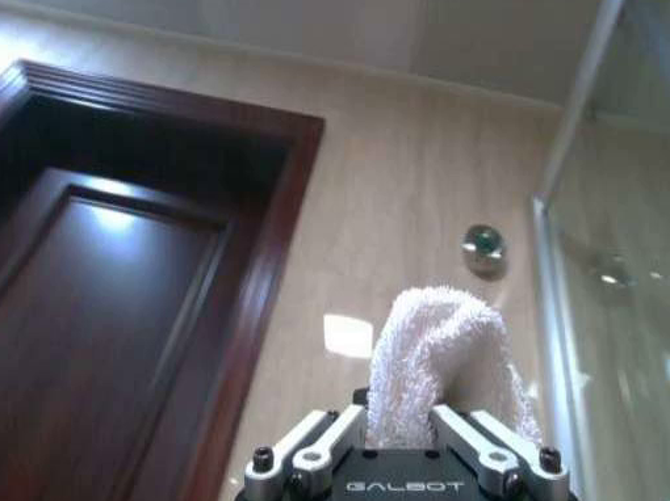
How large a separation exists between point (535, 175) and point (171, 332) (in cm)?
88.7

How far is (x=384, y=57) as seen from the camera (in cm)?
121.2

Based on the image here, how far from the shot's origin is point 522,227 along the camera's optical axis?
0.938 metres

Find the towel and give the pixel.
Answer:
[443,340]

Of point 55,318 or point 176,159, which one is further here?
point 176,159

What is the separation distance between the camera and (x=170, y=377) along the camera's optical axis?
851mm

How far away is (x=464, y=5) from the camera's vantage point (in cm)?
107.7

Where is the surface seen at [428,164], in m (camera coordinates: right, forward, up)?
(0.234, 1.045, 0.160)

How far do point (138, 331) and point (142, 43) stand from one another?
72.6 cm

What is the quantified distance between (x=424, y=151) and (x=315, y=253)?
0.376m

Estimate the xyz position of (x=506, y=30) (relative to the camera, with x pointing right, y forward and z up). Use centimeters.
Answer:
(44.6, 108.1, 42.9)

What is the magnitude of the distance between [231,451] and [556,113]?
1.054 m

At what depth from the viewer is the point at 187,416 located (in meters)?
0.808

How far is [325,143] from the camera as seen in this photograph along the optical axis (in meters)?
1.085

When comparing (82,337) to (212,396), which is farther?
(82,337)

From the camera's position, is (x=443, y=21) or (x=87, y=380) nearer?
(x=87, y=380)

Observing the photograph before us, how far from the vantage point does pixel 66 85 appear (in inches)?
45.94

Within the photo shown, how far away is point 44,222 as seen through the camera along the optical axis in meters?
1.074
